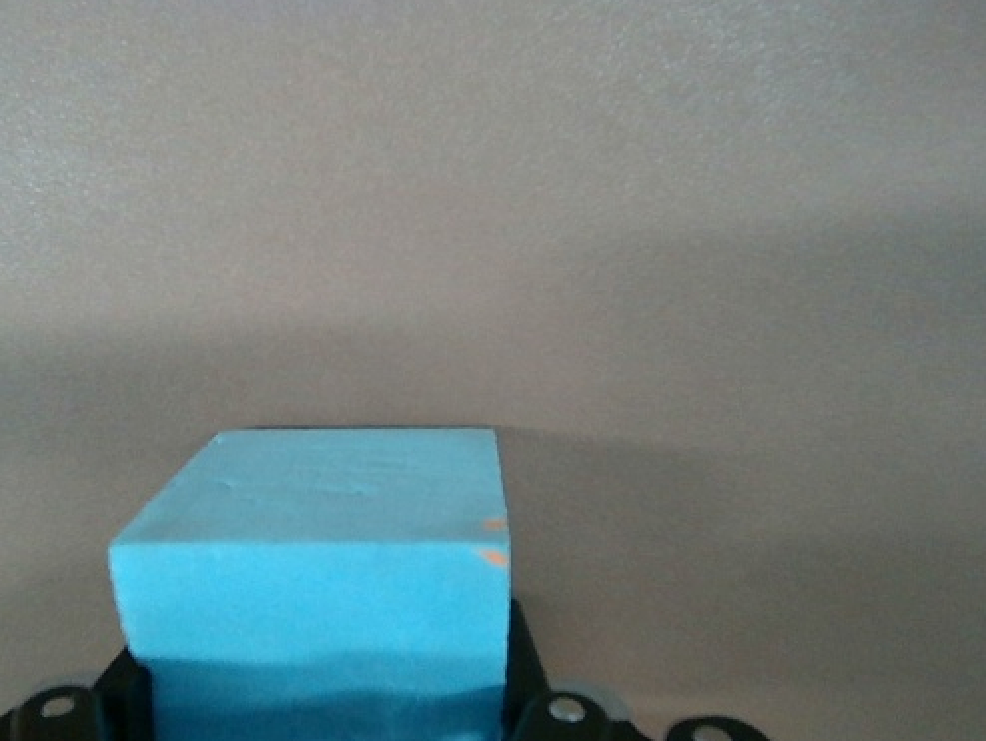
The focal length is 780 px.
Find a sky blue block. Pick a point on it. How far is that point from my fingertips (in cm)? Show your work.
Where the fingertips would meet: pixel (340, 656), depth: about 16.4 cm
Sky blue block: pixel (310, 584), depth: about 11.5 cm
Ahead = object depth - fingertip depth = 11.5 - 16.4 = -4.9 cm
Right of the fingertips: about -0.1 cm
Down from the fingertips: about -3.0 cm
Total distance = sqrt(ahead^2 + right^2 + down^2) = sqrt((-4.9)^2 + (-0.1)^2 + (-3.0)^2) = 5.7 cm
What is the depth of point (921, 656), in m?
0.17
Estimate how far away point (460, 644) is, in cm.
11.6
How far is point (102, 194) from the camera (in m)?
0.17
